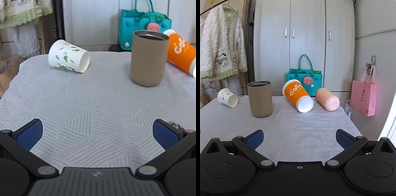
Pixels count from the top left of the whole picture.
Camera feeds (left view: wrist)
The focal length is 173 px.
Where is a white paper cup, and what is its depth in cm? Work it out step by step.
Location: (69, 56)
Edges: (49, 51), (90, 60)
Apparent size = sqrt((90 - 49)**2 + (60 - 51)**2) = 42 px
Real size ~ 10.0 cm
Depth = focal length * real size / apparent size = 173 * 10.0 / 42 = 41.2 cm
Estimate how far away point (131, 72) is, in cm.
36.3
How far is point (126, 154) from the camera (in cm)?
20.8
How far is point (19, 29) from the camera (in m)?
0.954
